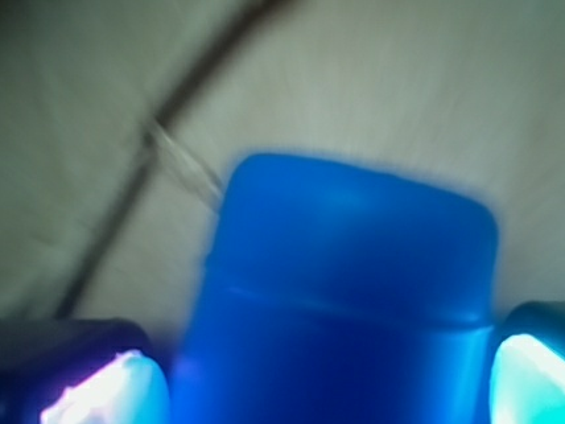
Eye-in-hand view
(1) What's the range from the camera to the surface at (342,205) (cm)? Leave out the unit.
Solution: 7.5
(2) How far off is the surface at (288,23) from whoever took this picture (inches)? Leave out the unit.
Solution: 3.1
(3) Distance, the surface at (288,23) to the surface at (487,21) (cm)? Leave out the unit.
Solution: 3.6
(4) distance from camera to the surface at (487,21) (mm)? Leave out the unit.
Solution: 73
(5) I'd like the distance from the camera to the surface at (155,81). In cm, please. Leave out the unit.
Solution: 8.1
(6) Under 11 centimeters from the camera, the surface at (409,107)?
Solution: Yep.
